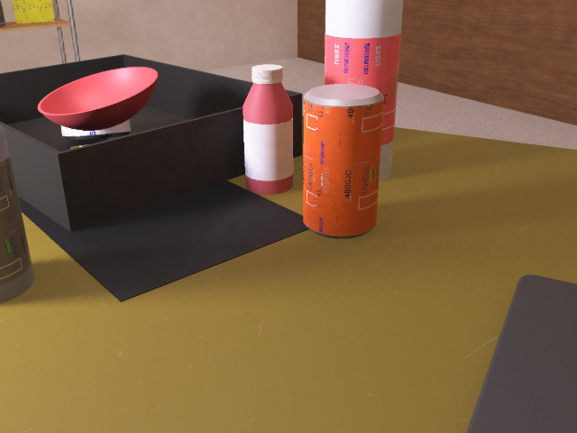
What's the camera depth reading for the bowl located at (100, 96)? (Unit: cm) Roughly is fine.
74 cm
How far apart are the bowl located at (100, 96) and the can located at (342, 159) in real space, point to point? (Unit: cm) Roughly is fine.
37 cm
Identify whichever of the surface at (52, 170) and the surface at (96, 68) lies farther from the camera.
the surface at (96, 68)
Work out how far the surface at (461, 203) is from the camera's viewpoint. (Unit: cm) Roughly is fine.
61 cm
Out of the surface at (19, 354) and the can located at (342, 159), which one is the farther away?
the can located at (342, 159)
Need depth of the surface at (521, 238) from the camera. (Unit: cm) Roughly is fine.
54 cm
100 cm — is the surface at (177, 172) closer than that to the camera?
yes
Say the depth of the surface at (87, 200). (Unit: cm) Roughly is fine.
55 cm
